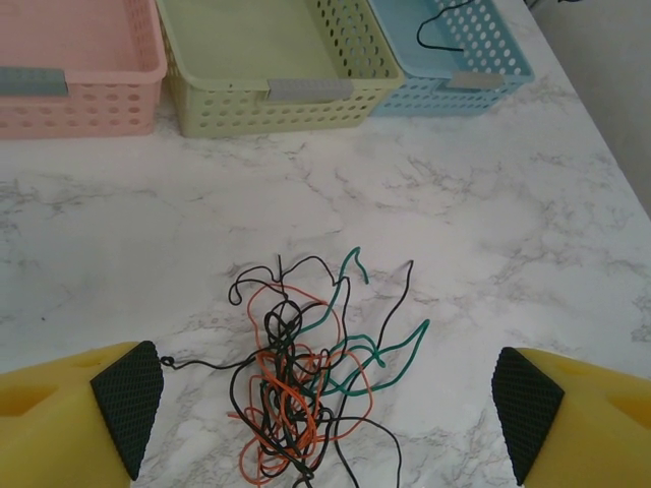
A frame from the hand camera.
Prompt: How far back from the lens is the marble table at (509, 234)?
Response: About 47 cm from the camera.

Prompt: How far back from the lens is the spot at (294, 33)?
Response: About 46 cm from the camera.

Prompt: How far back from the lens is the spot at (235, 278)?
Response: About 33 cm from the camera.

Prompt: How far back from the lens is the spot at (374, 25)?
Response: About 39 cm from the camera.

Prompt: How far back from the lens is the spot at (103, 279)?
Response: About 29 cm from the camera.

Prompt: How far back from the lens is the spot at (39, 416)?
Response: About 6 cm from the camera.

